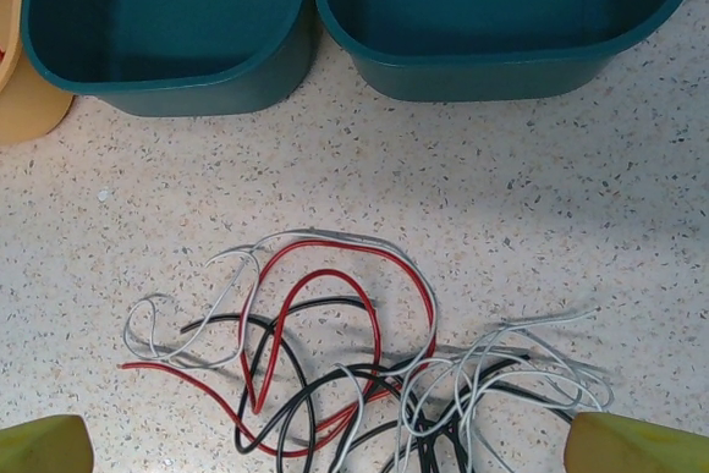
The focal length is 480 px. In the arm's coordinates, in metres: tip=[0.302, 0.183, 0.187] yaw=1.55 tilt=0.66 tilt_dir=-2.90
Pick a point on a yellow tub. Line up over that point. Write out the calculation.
Yellow tub: at (9, 106)
Where the gripper would land: (387, 380)
Error right in the picture ≈ -0.213 m
Error up in the picture ≈ 0.159 m
Picture right, in the arm's axes = (cos(yaw), sin(yaw)) = (cos(1.55), sin(1.55)) = (0.021, 1.000)
Picture up, in the arm's axes = (-sin(yaw), cos(yaw)) = (-1.000, 0.021)
Move = error right × picture right + error up × picture up = -0.213 × (0.021, 1.000) + 0.159 × (-1.000, 0.021) = (-0.163, -0.210) m
New position = tip + move = (0.302, 0.183) + (-0.163, -0.210) = (0.139, -0.027) m
Length of the move = √((-0.163)² + (-0.210)²) = 0.266 m
Lined up to begin with (within 0.02 m)? 0.266 ≥ 0.02, so no
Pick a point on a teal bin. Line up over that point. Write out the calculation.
Teal bin: at (430, 31)
Where the gripper would land: (387, 380)
Error right in the picture ≈ 0.032 m
Error up in the picture ≈ 0.199 m
Picture right, in the arm's axes = (cos(yaw), sin(yaw)) = (cos(1.55), sin(1.55)) = (0.021, 1.000)
Picture up, in the arm's axes = (-sin(yaw), cos(yaw)) = (-1.000, 0.021)
Move = error right × picture right + error up × picture up = 0.032 × (0.021, 1.000) + 0.199 × (-1.000, 0.021) = (-0.198, 0.036) m
New position = tip + move = (0.302, 0.183) + (-0.198, 0.036) = (0.104, 0.219) m
Length of the move = √((-0.198)² + 0.036²) = 0.201 m
Lined up to begin with (within 0.02 m)? 0.201 ≥ 0.02, so no
